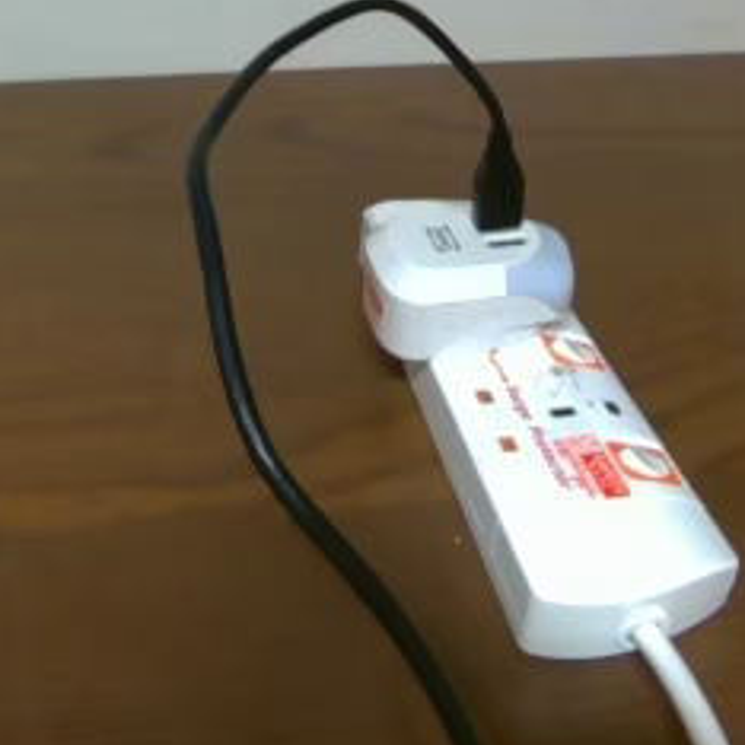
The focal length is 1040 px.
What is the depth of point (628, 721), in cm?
25.7
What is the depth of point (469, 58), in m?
0.633
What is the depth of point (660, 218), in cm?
47.3
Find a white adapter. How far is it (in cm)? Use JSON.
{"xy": [609, 555], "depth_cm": 27.2}
